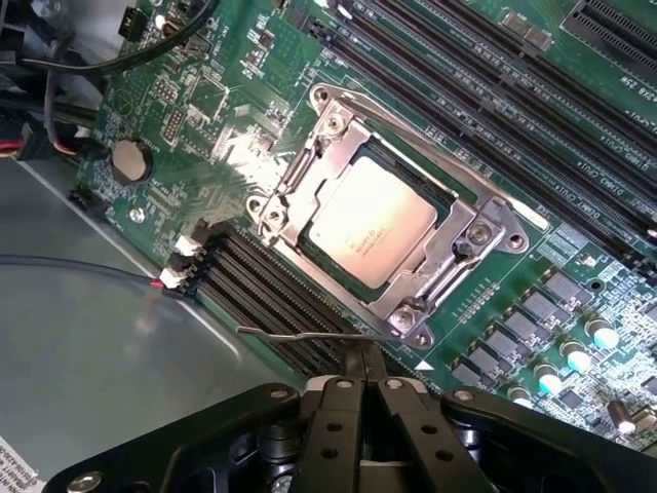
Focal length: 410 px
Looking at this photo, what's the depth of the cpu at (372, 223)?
Around 16.1 cm
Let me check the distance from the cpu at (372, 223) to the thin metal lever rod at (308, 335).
Around 6.3 cm
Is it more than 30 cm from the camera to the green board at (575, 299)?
No
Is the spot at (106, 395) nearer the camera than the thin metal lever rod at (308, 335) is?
Yes
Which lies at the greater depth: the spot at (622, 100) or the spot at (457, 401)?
The spot at (622, 100)
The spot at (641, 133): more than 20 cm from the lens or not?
No
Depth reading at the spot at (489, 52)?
Around 13.8 cm
